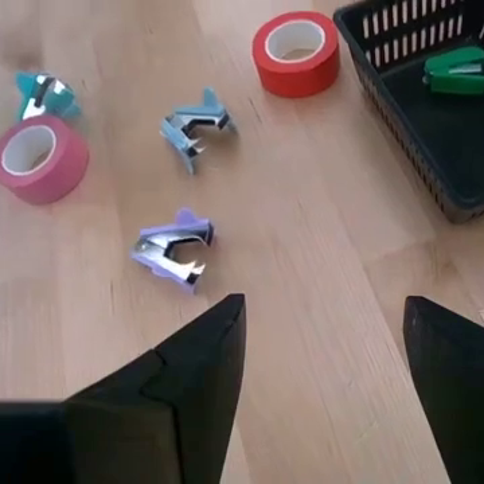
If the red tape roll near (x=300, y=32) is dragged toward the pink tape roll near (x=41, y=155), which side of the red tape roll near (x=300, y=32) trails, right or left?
Right

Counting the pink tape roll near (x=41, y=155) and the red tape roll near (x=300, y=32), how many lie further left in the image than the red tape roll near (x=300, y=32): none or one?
One

